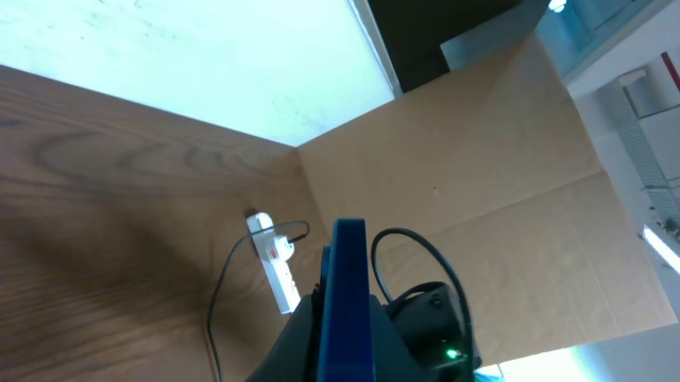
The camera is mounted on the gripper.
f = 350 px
Input: Which object has the greater depth, the spot at (x=629, y=177) or the spot at (x=521, y=235)?
Output: the spot at (x=629, y=177)
Input: Which object has the greater depth, the spot at (x=134, y=347) or the spot at (x=179, y=215)?
Output: the spot at (x=179, y=215)
Input: Which object has the greater depth, the spot at (x=217, y=292) or the spot at (x=258, y=271)?
Output: the spot at (x=258, y=271)
